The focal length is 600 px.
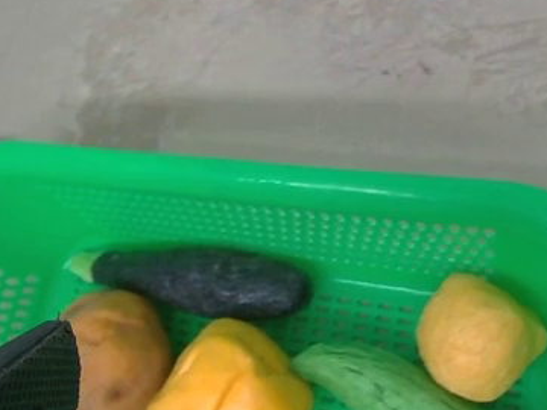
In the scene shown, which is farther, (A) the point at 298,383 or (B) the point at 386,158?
(B) the point at 386,158

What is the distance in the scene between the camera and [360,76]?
0.371 m

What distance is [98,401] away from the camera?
311 mm

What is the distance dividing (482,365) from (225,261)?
14.4 centimetres

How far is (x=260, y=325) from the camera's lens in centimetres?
35.0

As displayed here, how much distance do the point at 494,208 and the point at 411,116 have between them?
132 millimetres

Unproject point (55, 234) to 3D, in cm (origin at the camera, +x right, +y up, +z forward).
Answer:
(-13.5, -1.8, 39.1)

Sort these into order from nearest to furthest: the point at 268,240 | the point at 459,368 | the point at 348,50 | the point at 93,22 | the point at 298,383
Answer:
the point at 459,368 → the point at 298,383 → the point at 268,240 → the point at 348,50 → the point at 93,22

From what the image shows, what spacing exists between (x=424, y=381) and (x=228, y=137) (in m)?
0.197

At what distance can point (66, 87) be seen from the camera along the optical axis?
458mm

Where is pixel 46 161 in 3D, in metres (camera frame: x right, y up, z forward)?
(-0.115, 0.023, 0.318)

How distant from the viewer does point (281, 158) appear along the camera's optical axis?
1.239ft

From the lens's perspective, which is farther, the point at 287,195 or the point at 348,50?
the point at 348,50

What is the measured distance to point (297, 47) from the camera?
1.290 ft

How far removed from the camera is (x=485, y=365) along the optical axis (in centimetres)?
25.9

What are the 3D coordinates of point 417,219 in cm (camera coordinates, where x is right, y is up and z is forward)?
(6.1, -0.6, 25.2)

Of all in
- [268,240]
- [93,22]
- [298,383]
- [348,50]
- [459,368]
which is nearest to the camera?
[459,368]

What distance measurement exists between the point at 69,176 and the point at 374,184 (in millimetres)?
160

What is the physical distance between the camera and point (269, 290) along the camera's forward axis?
321mm

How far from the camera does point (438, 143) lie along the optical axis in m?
0.342

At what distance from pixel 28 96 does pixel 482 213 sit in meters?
0.367

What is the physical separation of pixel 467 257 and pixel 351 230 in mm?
56

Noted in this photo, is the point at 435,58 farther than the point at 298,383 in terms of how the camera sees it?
Yes
